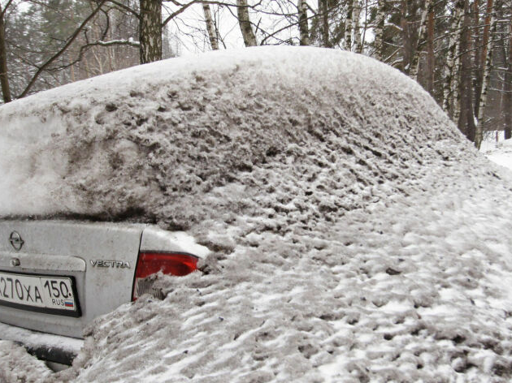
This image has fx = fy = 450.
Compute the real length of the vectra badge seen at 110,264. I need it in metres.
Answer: 0.21m
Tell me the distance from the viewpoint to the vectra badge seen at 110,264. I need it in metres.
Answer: 2.31m
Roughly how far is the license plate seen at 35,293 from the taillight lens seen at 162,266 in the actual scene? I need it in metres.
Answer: 0.91m
